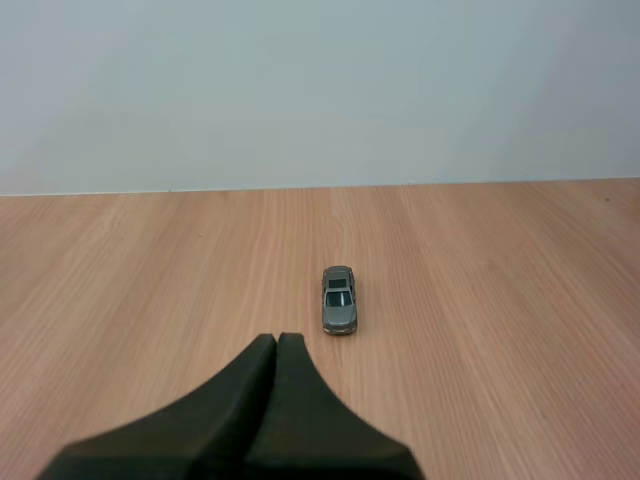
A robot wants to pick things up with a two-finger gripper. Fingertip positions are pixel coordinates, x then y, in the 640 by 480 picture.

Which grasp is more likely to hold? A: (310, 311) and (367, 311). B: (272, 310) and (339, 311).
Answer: A

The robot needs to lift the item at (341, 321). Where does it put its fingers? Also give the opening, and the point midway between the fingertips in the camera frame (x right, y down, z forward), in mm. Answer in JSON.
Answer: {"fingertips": [[308, 305], [368, 304]], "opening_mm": 47, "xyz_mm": [13, 48, 305]}

